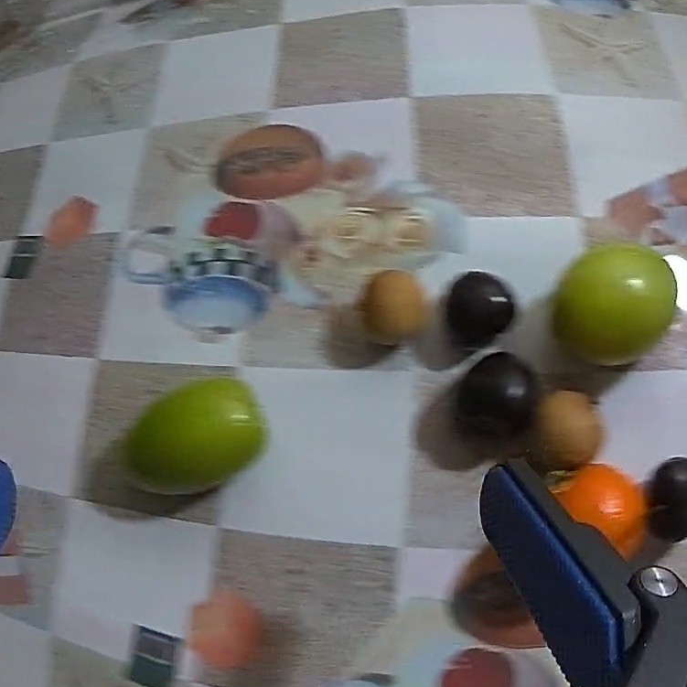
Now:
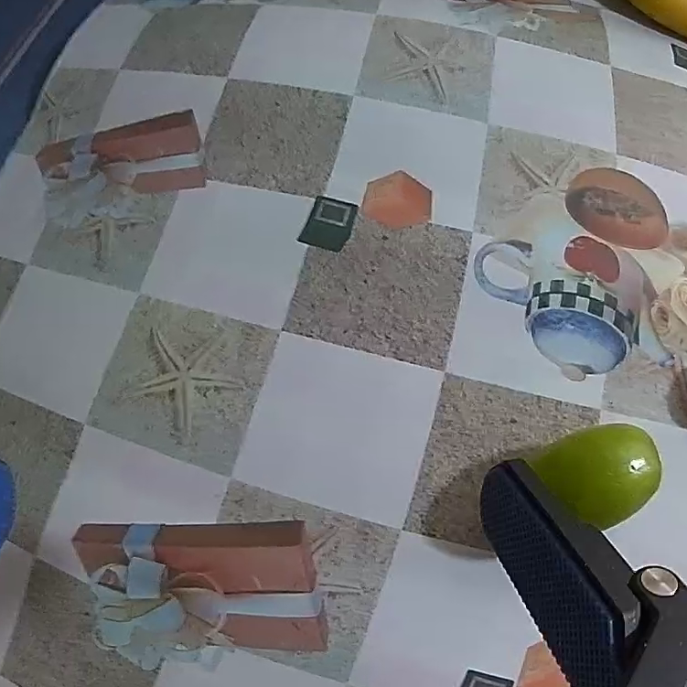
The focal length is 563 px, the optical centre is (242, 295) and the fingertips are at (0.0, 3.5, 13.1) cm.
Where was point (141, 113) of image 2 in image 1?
out of view
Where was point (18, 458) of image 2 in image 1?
out of view
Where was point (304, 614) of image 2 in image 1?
[11, 573]
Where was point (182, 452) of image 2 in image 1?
out of view
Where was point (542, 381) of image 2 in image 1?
[179, 350]
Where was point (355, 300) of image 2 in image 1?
[36, 314]
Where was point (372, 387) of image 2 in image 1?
[46, 382]
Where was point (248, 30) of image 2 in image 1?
out of view
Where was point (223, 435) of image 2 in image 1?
out of view
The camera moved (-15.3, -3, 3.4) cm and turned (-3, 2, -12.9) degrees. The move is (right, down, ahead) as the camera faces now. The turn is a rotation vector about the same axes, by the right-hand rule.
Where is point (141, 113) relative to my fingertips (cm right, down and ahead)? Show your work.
Match in image 1: out of view, so can't triangulate
Depth by eye ≈ 28.6 cm
Right of the camera ≈ -5.4 cm
Down from the camera ≈ -9.7 cm
From the fingertips = (right, down, depth) - fingertips = (-5.4, -9.7, 28.6) - (0.0, 3.5, 13.1) = (-5.4, -13.2, 15.5) cm
Between the fingers? no
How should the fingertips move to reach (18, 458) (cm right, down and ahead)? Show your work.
Match in image 1: out of view, so can't triangulate
Depth by eye ≈ 22.6 cm
Right of the camera ≈ -9.8 cm
Down from the camera ≈ 7.2 cm
From the fingertips = (right, down, depth) - fingertips = (-9.8, 7.2, 22.6) - (0.0, 3.5, 13.1) = (-9.8, 3.7, 9.5) cm
Between the fingers? no
